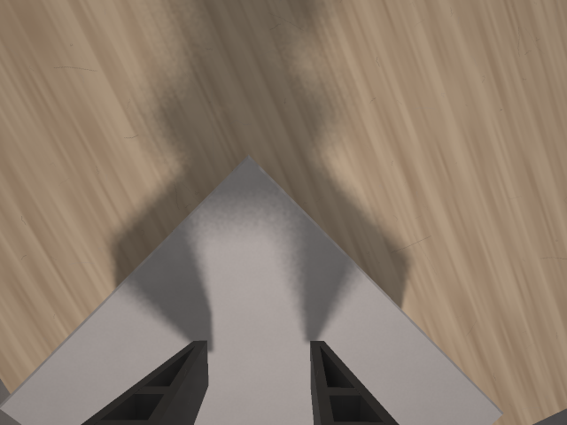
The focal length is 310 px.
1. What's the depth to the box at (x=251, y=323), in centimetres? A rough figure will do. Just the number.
10
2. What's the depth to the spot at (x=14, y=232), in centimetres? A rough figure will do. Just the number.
17
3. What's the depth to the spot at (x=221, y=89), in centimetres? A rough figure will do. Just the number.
17
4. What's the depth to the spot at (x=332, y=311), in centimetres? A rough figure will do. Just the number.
10
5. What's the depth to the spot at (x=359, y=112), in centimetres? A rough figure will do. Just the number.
18
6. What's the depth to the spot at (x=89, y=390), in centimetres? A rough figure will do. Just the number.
10
